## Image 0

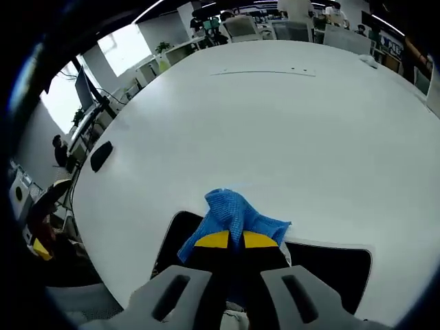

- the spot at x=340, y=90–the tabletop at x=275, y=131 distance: 22.6 centimetres
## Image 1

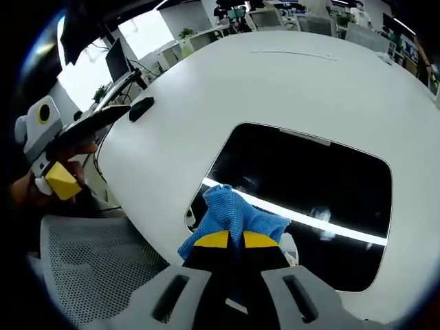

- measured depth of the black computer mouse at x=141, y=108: 36.3 centimetres
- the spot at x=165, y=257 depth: 14.2 centimetres
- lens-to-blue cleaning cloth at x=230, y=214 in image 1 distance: 10.7 centimetres
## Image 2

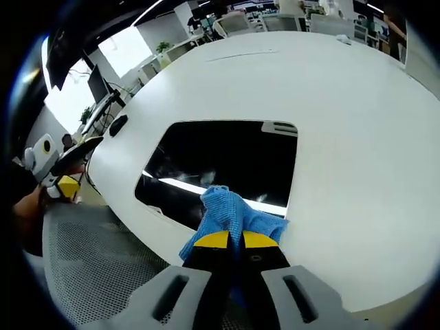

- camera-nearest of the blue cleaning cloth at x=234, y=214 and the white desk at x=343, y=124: the blue cleaning cloth
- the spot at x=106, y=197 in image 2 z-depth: 24.7 centimetres
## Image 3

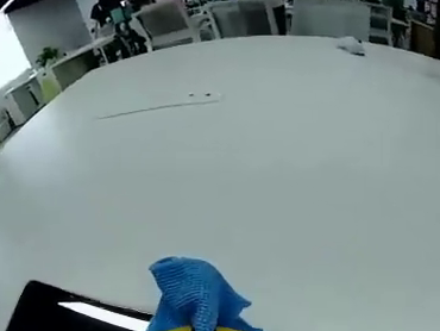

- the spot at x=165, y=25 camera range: 182.9 centimetres
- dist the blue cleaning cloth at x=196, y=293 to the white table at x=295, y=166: 21.3 centimetres
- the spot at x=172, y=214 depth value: 24.7 centimetres
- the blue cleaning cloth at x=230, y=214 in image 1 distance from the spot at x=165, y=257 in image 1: 11.4 centimetres
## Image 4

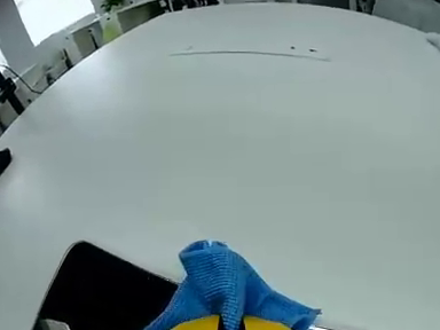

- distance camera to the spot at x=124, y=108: 32.7 centimetres
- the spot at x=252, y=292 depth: 9.7 centimetres
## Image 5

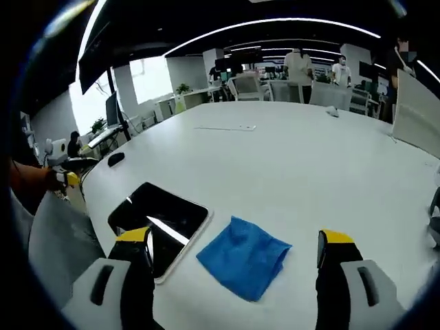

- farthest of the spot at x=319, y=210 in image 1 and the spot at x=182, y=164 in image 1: the spot at x=182, y=164 in image 1
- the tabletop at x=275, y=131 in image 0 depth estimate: 19.4 centimetres
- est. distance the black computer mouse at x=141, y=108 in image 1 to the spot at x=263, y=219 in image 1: 44.9 centimetres
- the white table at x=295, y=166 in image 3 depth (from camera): 27.8 centimetres
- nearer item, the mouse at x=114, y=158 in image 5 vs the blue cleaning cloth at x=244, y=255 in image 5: the blue cleaning cloth
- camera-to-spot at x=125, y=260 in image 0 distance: 13.9 centimetres
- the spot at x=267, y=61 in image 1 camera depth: 32.1 centimetres
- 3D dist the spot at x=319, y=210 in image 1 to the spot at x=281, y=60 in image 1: 40.4 centimetres
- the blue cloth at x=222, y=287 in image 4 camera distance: 9.5 centimetres
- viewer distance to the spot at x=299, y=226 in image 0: 12.0 centimetres
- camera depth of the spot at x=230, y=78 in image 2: 30.6 centimetres
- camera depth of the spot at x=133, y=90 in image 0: 318.0 centimetres
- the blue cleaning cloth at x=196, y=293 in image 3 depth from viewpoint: 9.5 centimetres
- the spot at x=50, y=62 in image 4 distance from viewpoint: 326.3 centimetres
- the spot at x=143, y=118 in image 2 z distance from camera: 36.8 centimetres
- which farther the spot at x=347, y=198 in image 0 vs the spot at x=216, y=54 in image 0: the spot at x=216, y=54 in image 0
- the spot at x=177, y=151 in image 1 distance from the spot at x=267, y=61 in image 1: 35.1 centimetres
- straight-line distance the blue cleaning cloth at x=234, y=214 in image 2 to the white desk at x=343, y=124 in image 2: 19.4 centimetres
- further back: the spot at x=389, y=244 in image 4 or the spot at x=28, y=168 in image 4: the spot at x=28, y=168 in image 4
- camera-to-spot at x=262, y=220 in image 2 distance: 10.6 centimetres
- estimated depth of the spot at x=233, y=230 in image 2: 9.7 centimetres
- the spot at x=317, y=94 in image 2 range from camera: 19.3 centimetres
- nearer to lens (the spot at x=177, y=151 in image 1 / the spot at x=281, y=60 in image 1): the spot at x=177, y=151 in image 1
